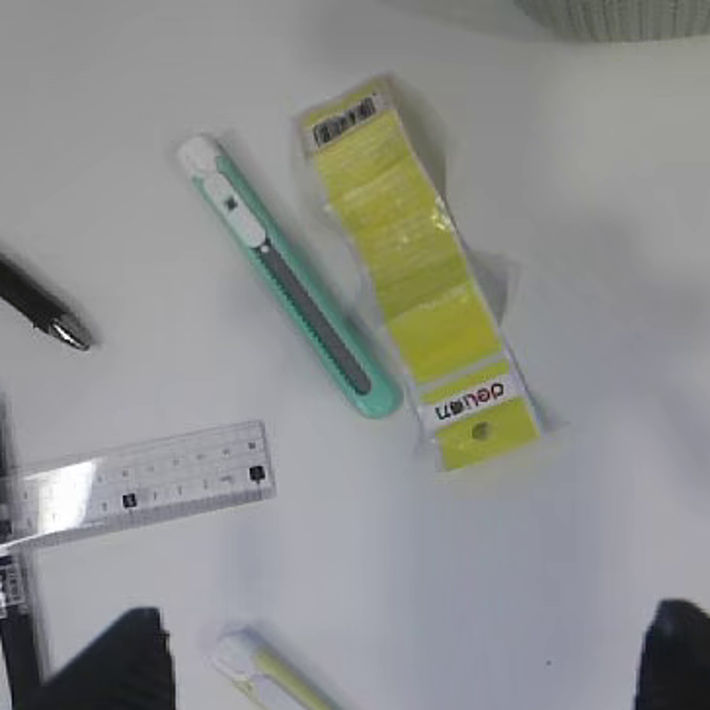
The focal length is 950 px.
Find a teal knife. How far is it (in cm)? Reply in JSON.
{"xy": [289, 274], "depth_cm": 35.1}
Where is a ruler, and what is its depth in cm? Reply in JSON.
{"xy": [215, 469], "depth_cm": 36.0}
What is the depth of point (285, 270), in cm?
35.2
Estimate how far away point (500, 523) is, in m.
0.335
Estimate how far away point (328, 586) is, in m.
0.348
